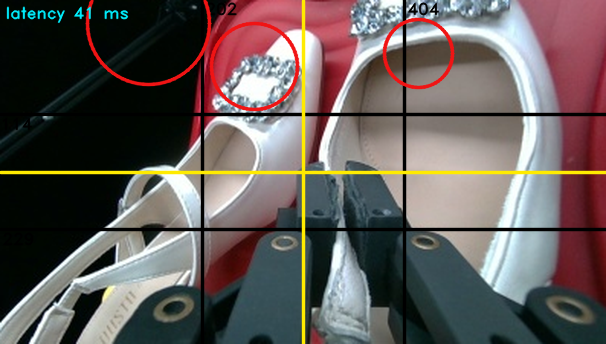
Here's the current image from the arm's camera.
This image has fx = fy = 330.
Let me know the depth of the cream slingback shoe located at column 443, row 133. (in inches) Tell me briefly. Depth: 5.3 inches.
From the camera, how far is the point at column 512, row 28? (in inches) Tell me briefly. Maybe 3.8 inches.
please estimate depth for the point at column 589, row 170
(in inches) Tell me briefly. Close to 4.3 inches.
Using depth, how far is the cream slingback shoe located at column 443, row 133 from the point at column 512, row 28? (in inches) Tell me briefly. Roughly 1.8 inches in a straight line.
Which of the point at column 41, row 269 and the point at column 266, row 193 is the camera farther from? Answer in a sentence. The point at column 41, row 269 sits farther back.
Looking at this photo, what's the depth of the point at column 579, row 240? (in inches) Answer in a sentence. I'd estimate 4.1 inches.
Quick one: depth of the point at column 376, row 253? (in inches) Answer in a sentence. That's 3.1 inches.
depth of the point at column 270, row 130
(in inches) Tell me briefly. Maybe 6.7 inches.
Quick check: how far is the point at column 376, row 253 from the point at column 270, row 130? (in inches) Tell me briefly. 4.1 inches
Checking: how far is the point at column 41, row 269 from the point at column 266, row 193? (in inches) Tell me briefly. Best guess: 43.1 inches.
